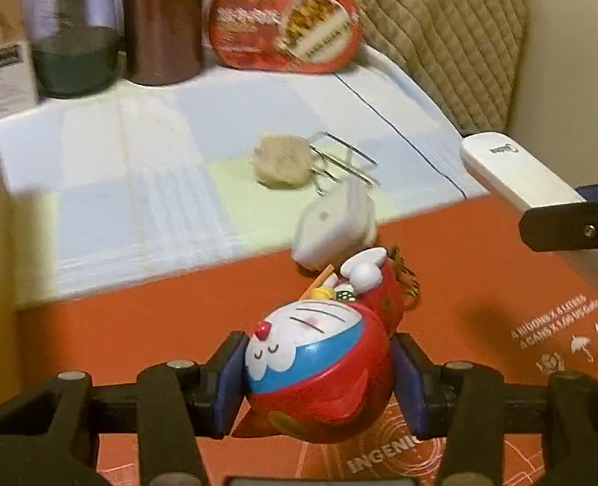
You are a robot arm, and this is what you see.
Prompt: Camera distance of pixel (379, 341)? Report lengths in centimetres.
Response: It's about 13.6 centimetres away.

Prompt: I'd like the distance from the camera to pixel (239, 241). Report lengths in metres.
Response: I'd say 0.401 metres.

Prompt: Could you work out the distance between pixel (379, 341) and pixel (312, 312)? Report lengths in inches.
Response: That's roughly 0.8 inches.

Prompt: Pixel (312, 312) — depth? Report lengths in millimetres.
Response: Looks like 139 millimetres.

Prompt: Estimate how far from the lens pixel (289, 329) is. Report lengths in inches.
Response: That's 5.3 inches.

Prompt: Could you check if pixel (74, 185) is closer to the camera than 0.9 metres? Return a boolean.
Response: true

